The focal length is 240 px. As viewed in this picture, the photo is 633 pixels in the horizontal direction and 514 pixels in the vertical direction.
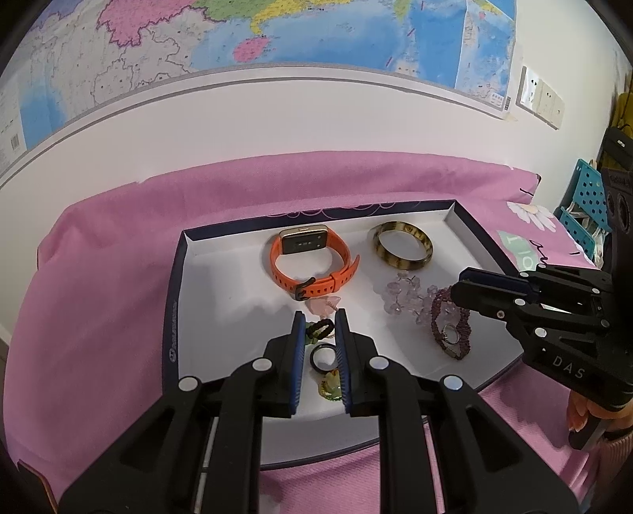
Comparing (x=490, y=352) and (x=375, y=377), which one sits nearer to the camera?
(x=375, y=377)

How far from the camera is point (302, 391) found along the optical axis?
5.41 inches

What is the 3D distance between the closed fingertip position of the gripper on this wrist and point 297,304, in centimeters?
5.4

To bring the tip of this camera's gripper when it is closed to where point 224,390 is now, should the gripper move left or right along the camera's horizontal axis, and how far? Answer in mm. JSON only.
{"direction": "left", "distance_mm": 30}

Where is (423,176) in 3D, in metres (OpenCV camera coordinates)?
(0.155, -0.116, 0.323)

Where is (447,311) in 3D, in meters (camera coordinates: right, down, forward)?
(0.105, 0.046, 0.175)

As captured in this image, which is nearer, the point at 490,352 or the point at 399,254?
the point at 490,352

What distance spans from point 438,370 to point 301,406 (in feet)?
0.329

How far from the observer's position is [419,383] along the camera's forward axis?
2.89 inches

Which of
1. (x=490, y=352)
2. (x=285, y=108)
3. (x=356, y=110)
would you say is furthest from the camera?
(x=356, y=110)

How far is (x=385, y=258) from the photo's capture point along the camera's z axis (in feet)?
0.711

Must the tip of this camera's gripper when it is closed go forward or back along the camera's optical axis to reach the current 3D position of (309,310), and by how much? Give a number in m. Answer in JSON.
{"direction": "forward", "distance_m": 0.049}

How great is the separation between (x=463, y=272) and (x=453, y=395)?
0.375 ft

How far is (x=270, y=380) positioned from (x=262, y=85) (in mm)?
269

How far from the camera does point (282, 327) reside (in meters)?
0.168

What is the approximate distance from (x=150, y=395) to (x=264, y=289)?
0.411 ft

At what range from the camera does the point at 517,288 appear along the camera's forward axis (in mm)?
116

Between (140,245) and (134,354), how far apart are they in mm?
128

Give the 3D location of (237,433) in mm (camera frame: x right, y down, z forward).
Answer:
(-21, 47, 48)

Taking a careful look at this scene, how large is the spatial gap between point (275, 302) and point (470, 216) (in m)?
0.228

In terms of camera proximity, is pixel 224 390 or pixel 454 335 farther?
pixel 454 335

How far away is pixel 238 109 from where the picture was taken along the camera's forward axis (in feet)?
0.736

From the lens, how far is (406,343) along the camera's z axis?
16.4 centimetres

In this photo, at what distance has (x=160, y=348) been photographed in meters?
0.145

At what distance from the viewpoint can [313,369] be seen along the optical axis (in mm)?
149

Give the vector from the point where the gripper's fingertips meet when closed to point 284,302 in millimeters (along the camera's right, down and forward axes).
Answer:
(-26, 1, 53)

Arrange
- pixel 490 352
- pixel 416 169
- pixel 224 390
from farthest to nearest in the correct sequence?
pixel 416 169 → pixel 490 352 → pixel 224 390
